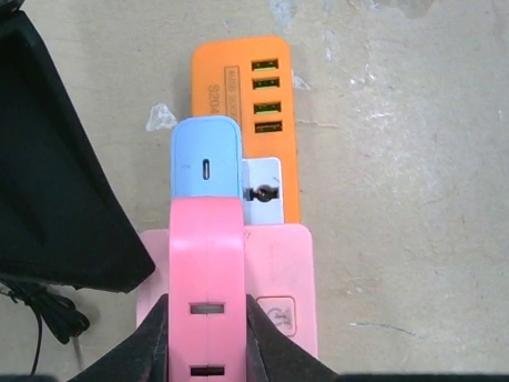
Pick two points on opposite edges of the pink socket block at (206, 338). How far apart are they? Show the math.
True size ≈ 1.6 cm
Edges: (169, 338), (246, 338)
Size in the image = 246 - 169 = 77 px
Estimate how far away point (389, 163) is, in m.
0.25
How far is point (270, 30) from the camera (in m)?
0.27
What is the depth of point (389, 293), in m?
0.24
